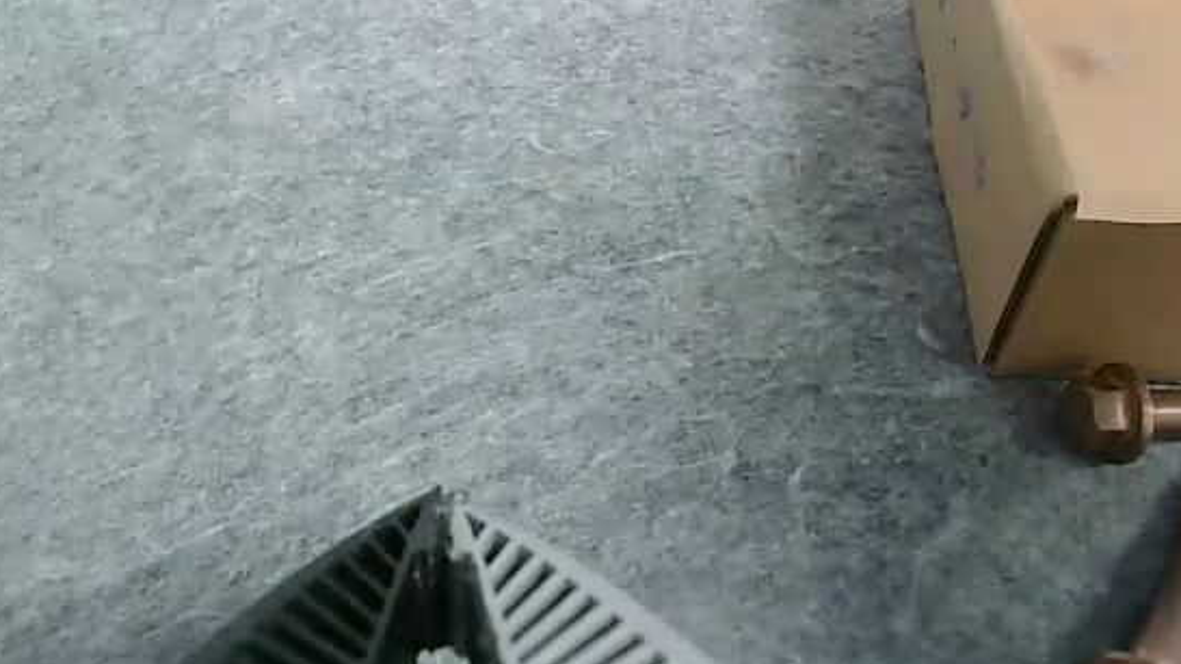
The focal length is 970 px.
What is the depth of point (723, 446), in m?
0.212
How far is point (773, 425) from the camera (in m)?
0.214
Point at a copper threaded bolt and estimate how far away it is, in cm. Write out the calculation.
Position in the image: (1115, 412)
Opposite edges: (1130, 368), (1130, 459)
Span in pixels = 459 - 368 = 91 px
Real span ≈ 1.8 cm
Depth = focal length * real span / span in pixels = 970 * 1.8 / 91 = 19.2 cm
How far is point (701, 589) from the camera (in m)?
0.193
